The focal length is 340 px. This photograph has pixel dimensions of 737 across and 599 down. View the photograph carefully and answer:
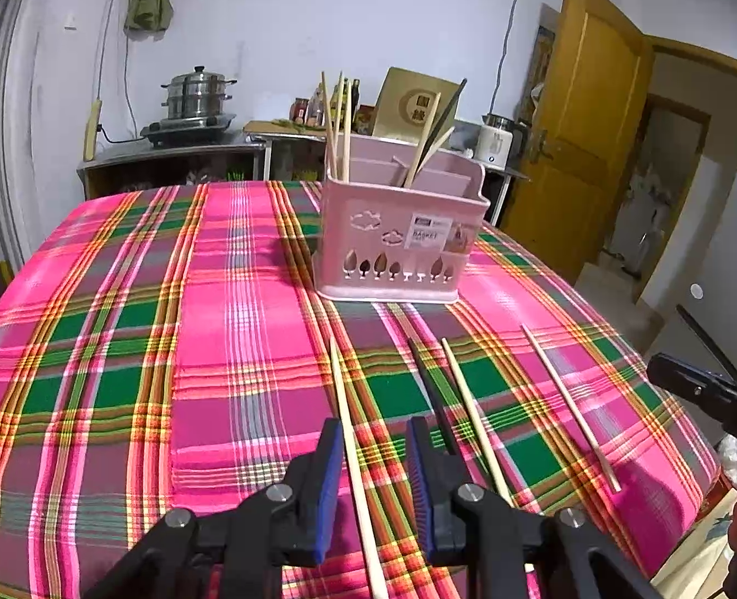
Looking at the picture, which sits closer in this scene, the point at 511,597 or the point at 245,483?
the point at 511,597

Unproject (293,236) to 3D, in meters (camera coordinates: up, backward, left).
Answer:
(0.079, -0.412, 0.092)

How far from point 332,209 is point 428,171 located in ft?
0.345

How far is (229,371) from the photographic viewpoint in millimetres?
219

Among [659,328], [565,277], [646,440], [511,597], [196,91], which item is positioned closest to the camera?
[511,597]

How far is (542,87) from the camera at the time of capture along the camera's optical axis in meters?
1.221

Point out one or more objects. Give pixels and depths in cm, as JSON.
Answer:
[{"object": "plaid tabletop", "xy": [102, 347], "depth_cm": 20.7}, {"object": "glossy paper label", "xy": [430, 233], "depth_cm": 29.4}, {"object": "pink basket", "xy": [400, 237], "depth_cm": 29.1}]

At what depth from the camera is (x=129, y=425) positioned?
16.3 cm

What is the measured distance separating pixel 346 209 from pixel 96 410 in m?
0.241

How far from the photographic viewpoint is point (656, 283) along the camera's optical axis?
2.230 metres

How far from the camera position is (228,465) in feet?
0.530

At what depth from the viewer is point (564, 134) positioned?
52.65 inches

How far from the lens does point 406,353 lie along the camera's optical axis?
0.878 feet

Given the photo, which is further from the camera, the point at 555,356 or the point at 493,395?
the point at 555,356

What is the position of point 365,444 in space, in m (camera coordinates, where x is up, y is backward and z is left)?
(-0.087, -0.192, 0.002)

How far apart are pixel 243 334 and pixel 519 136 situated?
4.788 ft

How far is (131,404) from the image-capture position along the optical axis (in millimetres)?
176

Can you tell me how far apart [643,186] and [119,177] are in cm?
442.9
